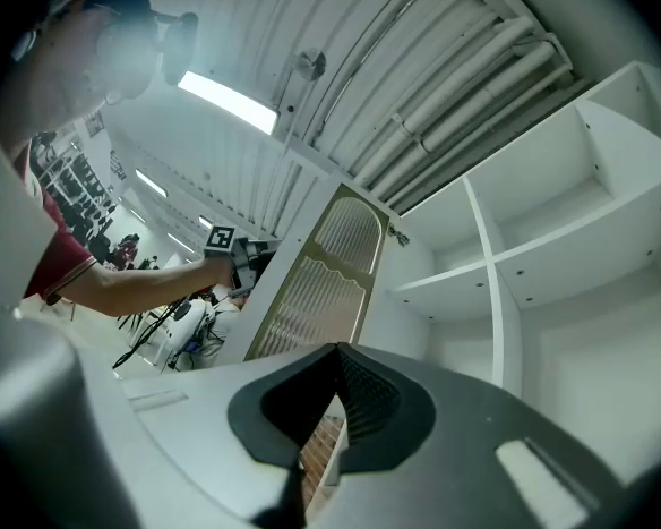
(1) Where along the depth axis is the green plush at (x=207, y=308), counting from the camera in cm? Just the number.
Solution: not in view
(2) Can you tell how far the point at (x=358, y=216) is from the camera in cm? Just the number.
Solution: 51.4
